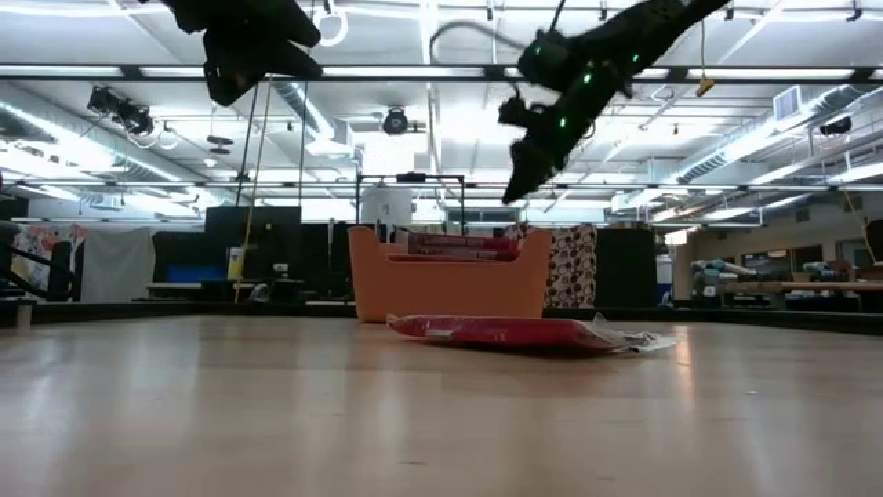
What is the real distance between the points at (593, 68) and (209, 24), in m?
0.43
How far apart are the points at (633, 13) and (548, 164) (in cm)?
20.5
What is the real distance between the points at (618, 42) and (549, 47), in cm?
9.3
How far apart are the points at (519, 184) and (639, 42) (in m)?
0.22
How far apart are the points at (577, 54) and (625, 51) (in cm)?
7.2
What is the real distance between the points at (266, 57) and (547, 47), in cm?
39.2
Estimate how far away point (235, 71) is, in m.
0.35
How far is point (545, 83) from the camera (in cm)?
60.3
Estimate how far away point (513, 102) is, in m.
0.58
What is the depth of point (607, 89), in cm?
55.7
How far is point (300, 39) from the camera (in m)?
0.31
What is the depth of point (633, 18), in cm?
53.0
